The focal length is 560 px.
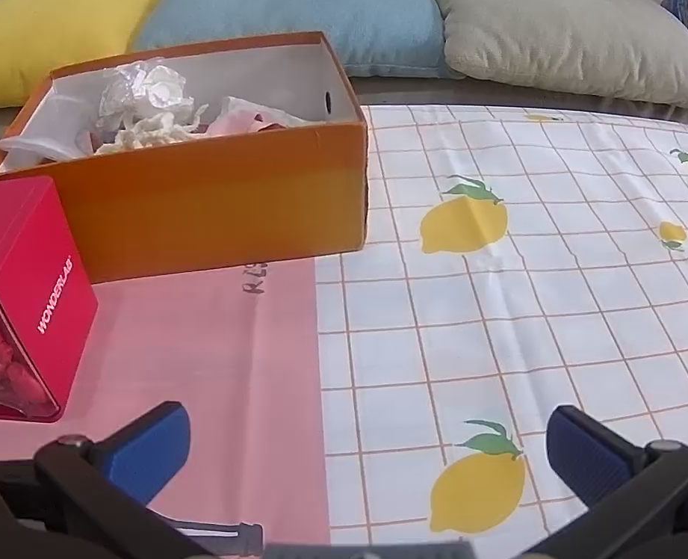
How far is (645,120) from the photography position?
2.116 ft

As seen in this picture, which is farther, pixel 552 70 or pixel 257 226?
pixel 552 70

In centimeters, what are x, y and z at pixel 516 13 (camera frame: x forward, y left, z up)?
(62.7, -21.5, 33.7)

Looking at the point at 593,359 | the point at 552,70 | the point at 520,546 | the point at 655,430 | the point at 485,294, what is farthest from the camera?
the point at 552,70

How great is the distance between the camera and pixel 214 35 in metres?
0.626

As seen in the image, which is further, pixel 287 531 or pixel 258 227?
pixel 258 227

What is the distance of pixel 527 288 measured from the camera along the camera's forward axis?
41.1 centimetres

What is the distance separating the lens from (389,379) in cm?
35.5

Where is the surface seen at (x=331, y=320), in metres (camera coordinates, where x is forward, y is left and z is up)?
(0.392, 0.009, -0.028)

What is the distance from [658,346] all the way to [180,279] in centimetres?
36.6

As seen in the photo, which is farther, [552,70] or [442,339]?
[552,70]

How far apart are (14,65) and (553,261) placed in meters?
0.704

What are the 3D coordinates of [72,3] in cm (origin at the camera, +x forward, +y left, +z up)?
(67.9, 40.3, 40.1)

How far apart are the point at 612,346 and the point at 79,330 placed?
0.381 m

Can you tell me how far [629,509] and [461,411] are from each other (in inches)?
10.84

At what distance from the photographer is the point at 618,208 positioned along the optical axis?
1.609 feet

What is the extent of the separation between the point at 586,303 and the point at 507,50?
366 millimetres

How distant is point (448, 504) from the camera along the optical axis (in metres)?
0.289

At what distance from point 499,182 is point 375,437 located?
0.302 metres

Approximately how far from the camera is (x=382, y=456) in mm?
313

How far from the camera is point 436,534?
276 millimetres

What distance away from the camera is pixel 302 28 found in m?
0.626

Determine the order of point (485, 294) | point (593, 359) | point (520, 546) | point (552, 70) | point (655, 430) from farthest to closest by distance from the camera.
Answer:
point (552, 70) → point (485, 294) → point (593, 359) → point (655, 430) → point (520, 546)
